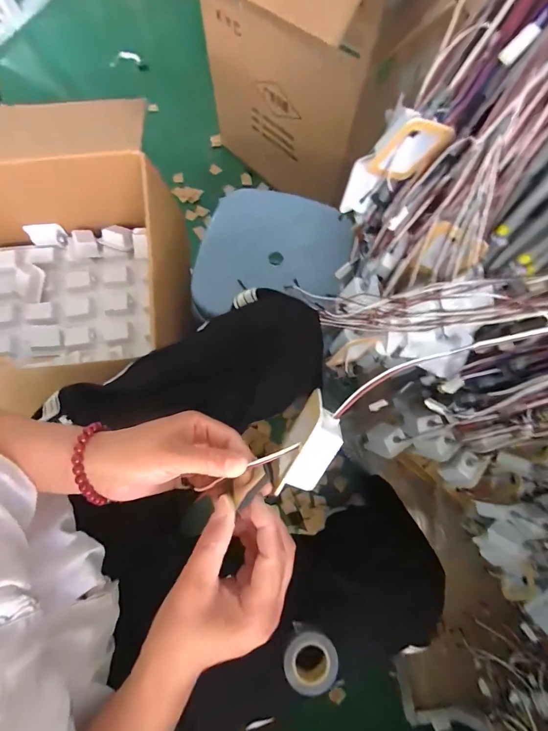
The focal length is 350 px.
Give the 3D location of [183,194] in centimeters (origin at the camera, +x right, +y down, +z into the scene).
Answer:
(-30.5, -57.2, 117.6)

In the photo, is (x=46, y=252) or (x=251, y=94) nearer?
(x=46, y=252)

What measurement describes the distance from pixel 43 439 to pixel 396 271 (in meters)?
0.427

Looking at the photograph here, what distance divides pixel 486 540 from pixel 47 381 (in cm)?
84.2

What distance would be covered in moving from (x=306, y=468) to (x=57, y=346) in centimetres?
67.8

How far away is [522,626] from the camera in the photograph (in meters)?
0.653

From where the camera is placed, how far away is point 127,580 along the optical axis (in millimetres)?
327

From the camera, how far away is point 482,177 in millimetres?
357

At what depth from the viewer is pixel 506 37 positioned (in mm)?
309

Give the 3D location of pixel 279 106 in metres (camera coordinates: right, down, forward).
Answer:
(0.015, -0.691, 0.934)

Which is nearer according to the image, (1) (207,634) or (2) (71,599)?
(1) (207,634)

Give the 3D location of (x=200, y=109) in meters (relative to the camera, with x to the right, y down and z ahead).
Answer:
(-0.293, -1.024, 1.401)

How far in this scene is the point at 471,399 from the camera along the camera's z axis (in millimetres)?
475

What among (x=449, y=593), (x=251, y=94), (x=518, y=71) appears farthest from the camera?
(x=251, y=94)

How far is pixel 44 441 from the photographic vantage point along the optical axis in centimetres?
28.1

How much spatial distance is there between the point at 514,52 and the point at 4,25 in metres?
1.969

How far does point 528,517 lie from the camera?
63.9 cm

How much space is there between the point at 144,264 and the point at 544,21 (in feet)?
2.321

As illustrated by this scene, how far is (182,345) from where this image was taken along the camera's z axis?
0.419 metres

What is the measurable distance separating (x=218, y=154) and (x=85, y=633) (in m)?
1.439

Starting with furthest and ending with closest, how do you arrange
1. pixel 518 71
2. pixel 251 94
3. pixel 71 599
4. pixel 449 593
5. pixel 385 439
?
1. pixel 251 94
2. pixel 449 593
3. pixel 385 439
4. pixel 518 71
5. pixel 71 599

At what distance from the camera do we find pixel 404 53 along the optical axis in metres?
0.764

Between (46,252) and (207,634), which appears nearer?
(207,634)
